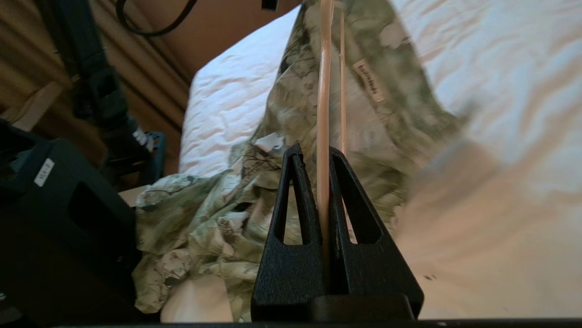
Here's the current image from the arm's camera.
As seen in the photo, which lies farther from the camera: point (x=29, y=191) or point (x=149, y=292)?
point (x=149, y=292)

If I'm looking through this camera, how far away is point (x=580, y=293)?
about 22.8 cm

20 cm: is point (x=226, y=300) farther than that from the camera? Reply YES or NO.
YES

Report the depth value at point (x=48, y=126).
about 156.7 cm

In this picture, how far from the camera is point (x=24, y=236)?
about 30.0 cm

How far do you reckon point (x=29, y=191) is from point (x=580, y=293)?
about 51.7 cm

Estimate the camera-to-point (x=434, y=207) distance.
about 32.3 cm

